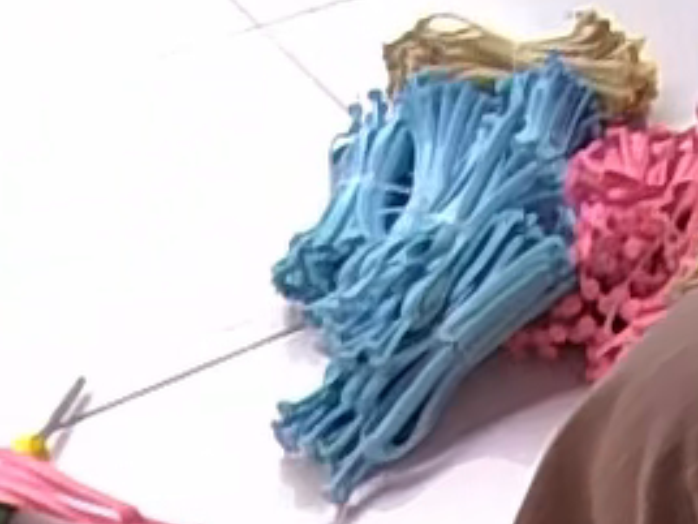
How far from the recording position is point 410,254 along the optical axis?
908 millimetres

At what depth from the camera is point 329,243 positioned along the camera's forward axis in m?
0.95

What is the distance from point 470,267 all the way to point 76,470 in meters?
0.27

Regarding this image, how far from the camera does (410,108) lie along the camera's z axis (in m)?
1.04

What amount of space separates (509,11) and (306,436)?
2.253ft

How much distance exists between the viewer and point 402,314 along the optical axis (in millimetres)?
883

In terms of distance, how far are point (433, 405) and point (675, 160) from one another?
252 mm

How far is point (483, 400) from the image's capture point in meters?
0.89

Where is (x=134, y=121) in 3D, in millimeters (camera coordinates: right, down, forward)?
(-188, -125, 1349)

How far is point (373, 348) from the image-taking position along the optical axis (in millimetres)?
878

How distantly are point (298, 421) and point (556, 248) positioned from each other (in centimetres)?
18.7

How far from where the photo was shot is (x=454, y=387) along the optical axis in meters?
0.88

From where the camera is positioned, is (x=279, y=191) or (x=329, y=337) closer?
(x=329, y=337)

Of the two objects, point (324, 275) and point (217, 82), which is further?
point (217, 82)

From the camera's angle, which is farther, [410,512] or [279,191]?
[279,191]

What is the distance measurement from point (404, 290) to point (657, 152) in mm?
226

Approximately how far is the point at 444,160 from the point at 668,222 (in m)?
0.16

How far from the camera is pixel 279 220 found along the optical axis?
146.5 cm

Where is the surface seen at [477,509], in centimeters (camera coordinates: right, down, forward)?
(7.7, 15.0, 87.9)

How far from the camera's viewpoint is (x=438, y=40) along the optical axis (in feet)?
3.76

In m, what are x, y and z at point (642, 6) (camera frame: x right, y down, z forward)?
(0.319, -0.281, 1.578)
